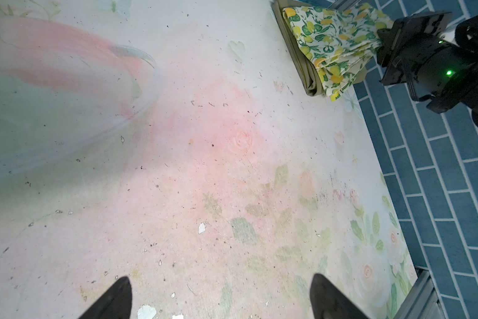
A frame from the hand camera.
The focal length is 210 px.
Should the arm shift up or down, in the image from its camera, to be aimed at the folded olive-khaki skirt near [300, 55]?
Up
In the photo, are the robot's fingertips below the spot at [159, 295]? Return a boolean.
False
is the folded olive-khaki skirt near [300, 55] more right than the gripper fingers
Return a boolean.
True
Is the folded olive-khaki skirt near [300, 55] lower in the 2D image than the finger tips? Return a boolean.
False
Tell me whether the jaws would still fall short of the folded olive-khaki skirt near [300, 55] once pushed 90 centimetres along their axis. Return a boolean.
False
